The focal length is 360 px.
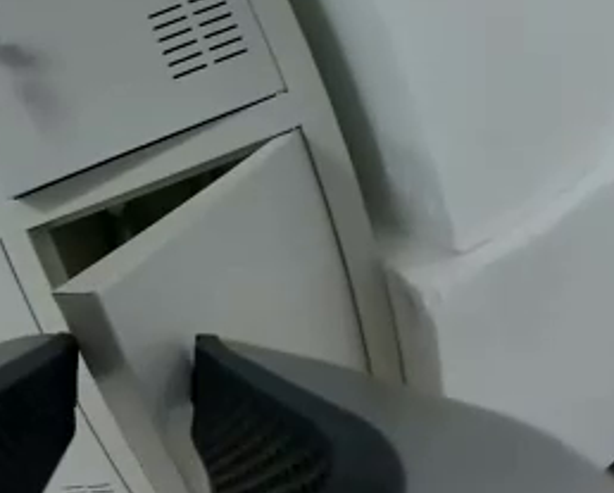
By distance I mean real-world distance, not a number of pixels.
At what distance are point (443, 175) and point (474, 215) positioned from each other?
4.5 centimetres

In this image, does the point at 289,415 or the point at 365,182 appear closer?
the point at 289,415

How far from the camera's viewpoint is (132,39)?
224 millimetres

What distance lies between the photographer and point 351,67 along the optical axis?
11.74 inches

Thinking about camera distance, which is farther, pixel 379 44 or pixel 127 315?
pixel 379 44

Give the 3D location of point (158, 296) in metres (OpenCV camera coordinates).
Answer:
(-0.042, 0.016, 0.101)

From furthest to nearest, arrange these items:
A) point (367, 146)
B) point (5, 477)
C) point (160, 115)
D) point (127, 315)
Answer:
point (367, 146) > point (160, 115) > point (127, 315) > point (5, 477)

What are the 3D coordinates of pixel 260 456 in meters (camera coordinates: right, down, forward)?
(-0.008, 0.050, 0.085)

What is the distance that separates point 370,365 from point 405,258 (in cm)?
11.5

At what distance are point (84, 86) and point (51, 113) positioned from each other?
36mm

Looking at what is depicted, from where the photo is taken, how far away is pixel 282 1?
10.21 inches

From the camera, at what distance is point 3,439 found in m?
0.057

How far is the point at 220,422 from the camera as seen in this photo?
9.8cm

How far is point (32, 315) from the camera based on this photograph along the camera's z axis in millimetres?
274

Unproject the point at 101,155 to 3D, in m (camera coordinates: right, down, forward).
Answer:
(-0.156, -0.068, 0.241)

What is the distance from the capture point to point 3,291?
0.258 m

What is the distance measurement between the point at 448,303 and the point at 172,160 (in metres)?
0.236

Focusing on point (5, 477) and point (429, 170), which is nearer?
point (5, 477)

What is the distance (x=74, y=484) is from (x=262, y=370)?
1.471 ft

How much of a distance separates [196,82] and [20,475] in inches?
10.52

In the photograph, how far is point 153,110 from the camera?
24.6cm

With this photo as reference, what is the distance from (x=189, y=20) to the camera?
237 millimetres

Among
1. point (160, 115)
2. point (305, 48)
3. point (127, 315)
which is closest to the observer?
point (127, 315)
